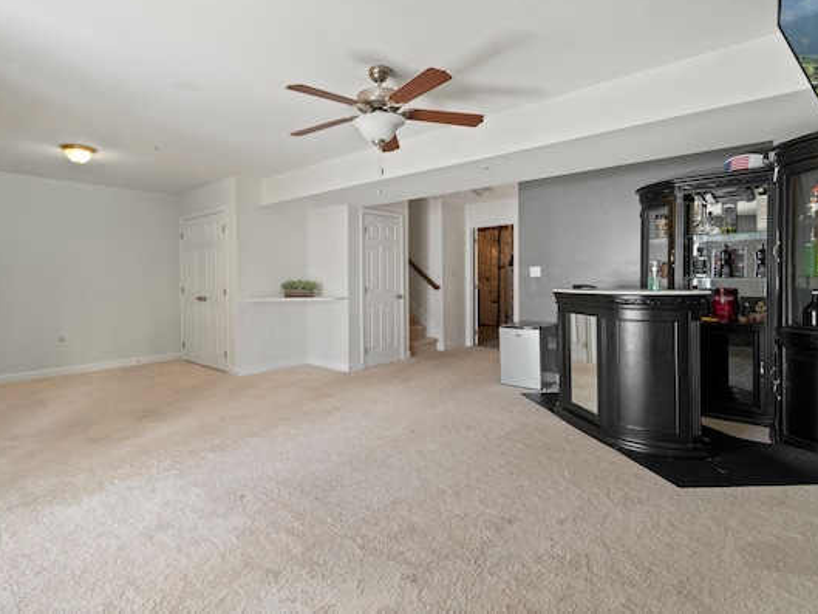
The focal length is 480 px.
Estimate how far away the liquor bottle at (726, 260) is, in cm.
385.4
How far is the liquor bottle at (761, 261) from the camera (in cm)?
368.9
